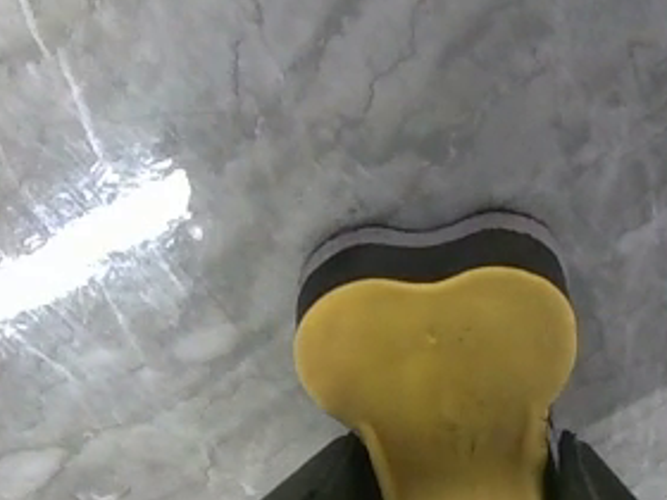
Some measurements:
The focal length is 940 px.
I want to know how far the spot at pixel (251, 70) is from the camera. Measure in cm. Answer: Around 12.3 centimeters.
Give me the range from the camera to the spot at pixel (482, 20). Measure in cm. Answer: 12.0 centimeters, roughly.
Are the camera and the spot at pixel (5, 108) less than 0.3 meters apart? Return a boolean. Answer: True
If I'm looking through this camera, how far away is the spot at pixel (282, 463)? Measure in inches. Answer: 6.1 inches, roughly.
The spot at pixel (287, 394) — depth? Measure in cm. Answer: I'd estimate 14.8 centimeters.
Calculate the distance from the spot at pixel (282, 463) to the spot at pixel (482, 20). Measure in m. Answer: About 0.078 meters, straight-line.
